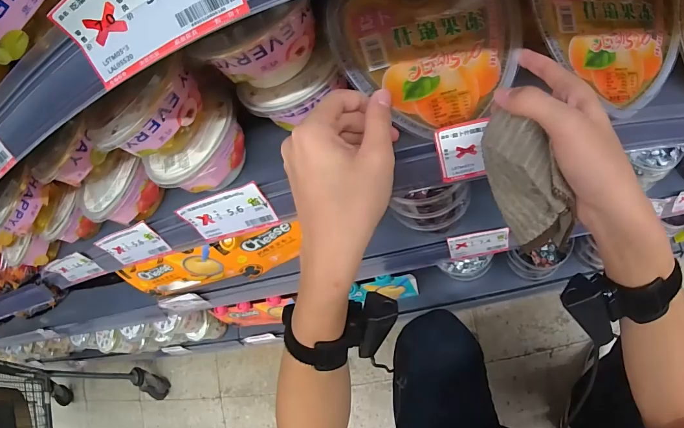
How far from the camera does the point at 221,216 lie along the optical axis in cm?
41.1

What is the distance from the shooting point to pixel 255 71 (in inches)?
11.55

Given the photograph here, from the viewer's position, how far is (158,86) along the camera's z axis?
0.278 metres

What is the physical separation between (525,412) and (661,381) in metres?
0.674

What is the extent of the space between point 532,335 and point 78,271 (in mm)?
970

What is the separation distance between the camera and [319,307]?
30.6cm

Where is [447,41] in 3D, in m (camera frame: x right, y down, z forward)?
(0.083, -0.148, 0.306)

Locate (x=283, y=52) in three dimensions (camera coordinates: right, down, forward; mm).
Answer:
(-48, -124, 286)

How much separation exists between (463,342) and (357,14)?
58.9cm

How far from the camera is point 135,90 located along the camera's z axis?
283 mm

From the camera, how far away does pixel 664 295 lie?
0.752 ft

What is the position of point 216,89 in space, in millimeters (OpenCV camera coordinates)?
(-127, -125, 369)

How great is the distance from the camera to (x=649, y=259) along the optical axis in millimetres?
227

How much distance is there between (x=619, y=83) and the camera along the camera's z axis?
0.934ft

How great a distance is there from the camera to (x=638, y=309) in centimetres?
24.7

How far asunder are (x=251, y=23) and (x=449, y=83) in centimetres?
16.8

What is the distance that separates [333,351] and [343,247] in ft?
0.344
